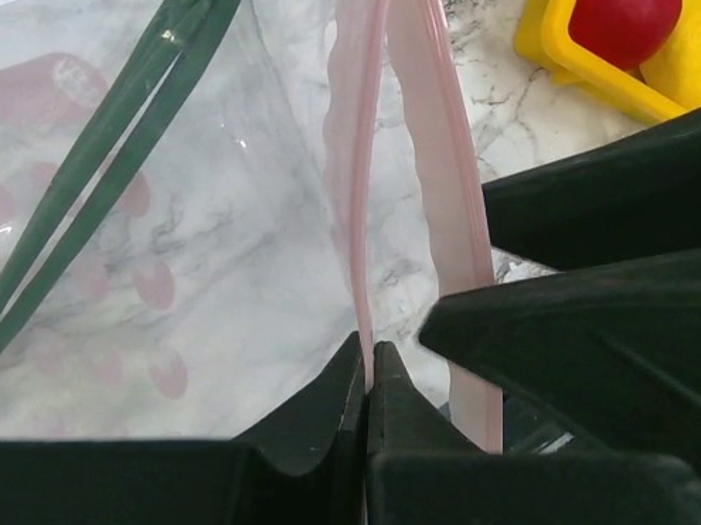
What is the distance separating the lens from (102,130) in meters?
0.31

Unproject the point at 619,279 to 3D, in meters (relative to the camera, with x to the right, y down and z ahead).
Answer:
(0.049, 0.003, 0.097)

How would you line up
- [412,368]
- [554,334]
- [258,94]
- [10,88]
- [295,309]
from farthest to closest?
[412,368], [295,309], [258,94], [10,88], [554,334]

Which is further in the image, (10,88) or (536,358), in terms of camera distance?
(10,88)

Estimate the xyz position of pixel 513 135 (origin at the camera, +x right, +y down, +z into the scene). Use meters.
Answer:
(0.117, -0.092, 0.394)

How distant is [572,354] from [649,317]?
1.6 centimetres

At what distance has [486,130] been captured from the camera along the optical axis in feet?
1.27

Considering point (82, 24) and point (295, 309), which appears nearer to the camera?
point (82, 24)

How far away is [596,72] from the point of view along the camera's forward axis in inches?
13.22

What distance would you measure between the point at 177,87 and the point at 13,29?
0.08 meters

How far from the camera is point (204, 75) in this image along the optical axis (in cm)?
32.0

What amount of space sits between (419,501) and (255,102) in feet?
1.07

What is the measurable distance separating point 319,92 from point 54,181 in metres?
0.15

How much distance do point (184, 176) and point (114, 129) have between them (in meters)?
0.04

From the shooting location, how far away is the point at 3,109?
0.29 meters

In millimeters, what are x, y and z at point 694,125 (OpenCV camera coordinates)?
(83, -33, 128)

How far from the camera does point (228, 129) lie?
0.33 meters

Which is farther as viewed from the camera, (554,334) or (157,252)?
(157,252)

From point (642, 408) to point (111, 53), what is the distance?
30.4 centimetres

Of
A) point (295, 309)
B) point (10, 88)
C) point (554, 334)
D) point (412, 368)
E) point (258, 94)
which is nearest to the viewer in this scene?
point (554, 334)

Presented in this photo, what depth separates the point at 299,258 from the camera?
356 millimetres

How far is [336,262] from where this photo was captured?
0.36 metres

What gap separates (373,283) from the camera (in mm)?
376
